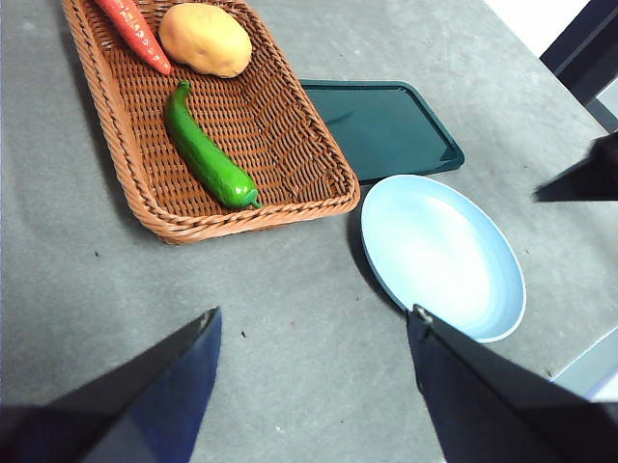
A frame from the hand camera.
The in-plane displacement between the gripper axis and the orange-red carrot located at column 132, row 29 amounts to seventeen centimetres left and ten centimetres up.
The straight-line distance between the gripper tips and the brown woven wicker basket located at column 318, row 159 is twenty-nine centimetres.
